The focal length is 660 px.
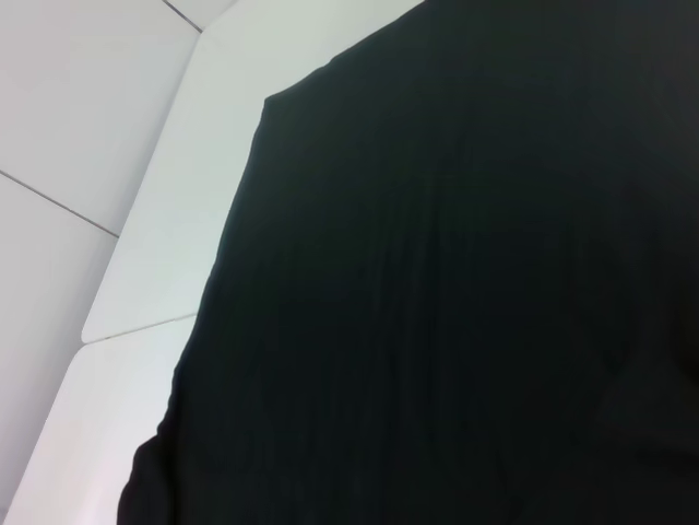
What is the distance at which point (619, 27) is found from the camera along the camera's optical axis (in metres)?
0.45

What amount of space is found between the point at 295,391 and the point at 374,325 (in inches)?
3.35

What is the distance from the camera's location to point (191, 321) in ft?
2.27

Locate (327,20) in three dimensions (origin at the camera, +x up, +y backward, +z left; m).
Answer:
(0.292, -0.796, 0.035)

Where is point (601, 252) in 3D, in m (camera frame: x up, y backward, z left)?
(0.007, -0.375, -0.138)

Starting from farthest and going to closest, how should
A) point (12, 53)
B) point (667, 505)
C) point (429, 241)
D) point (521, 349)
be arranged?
1. point (12, 53)
2. point (429, 241)
3. point (521, 349)
4. point (667, 505)

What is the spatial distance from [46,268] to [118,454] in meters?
0.36

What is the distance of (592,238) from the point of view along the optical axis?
38.4 centimetres

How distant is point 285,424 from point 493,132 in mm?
266

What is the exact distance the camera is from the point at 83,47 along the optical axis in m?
1.00

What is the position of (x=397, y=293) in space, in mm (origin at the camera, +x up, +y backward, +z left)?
(-21, -478, -29)

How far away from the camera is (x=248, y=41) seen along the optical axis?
37.95 inches

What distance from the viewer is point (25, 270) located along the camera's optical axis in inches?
35.30

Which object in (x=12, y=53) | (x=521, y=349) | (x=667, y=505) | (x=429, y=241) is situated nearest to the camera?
(x=667, y=505)

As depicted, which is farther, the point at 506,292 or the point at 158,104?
the point at 158,104

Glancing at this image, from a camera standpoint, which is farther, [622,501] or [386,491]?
[386,491]

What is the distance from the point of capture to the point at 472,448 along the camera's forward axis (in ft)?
1.23

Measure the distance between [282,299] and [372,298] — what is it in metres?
0.12

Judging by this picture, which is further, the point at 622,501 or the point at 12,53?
the point at 12,53

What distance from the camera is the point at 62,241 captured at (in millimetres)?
940

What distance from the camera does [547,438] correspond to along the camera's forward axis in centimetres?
34.6

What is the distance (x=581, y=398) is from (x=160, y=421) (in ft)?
1.42

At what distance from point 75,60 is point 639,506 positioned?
0.96m
